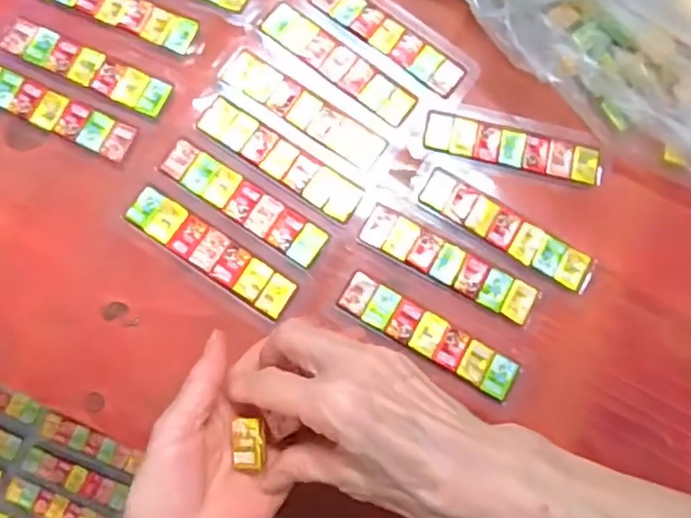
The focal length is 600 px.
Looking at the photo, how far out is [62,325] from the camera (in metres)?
0.380

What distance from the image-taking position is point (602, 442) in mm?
383

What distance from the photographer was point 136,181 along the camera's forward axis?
388mm

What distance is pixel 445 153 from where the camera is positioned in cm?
40.5

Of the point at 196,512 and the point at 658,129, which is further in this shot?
the point at 658,129

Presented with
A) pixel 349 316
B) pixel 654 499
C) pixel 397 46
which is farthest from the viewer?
pixel 397 46

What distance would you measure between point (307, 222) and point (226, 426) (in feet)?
0.458

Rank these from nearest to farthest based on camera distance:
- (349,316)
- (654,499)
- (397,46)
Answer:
(654,499), (349,316), (397,46)

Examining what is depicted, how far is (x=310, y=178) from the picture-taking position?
39.6 cm

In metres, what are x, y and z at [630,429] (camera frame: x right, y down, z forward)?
(0.181, 0.108, 0.389)

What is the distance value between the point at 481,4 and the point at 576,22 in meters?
0.081

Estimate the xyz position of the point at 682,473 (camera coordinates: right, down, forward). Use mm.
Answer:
(212, 135, 387)

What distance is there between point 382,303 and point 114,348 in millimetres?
172

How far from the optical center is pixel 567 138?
41.2 cm

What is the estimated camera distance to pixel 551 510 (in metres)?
0.262

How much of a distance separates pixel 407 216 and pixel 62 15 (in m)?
0.276

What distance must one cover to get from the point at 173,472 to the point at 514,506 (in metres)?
0.154

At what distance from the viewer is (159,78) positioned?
40.4 centimetres

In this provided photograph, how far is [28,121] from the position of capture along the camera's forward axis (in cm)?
39.2

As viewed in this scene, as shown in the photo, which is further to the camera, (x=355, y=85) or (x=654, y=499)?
(x=355, y=85)

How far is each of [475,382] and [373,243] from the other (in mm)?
109

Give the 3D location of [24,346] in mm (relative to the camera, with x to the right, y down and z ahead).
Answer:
(-203, 55, 377)

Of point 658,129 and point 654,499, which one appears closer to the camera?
point 654,499
